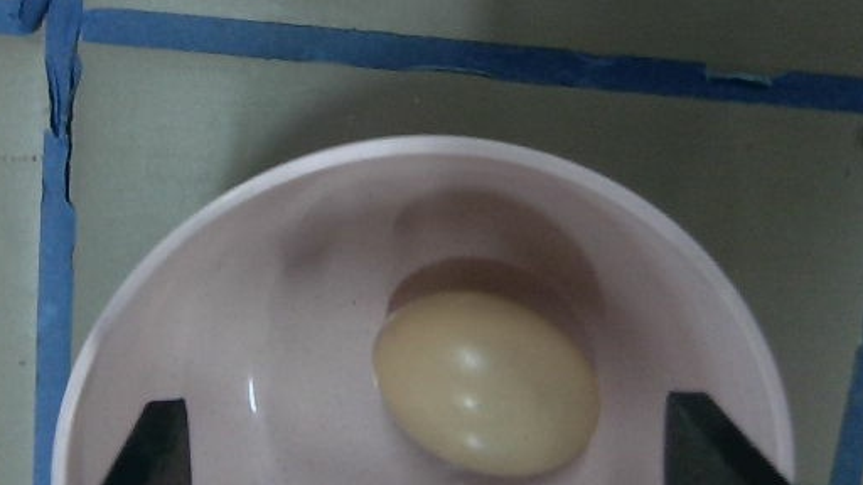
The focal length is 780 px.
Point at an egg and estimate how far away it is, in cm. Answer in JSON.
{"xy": [484, 383], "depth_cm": 19.1}
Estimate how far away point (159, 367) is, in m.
0.183
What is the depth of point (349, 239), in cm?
21.0
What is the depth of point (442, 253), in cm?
21.3
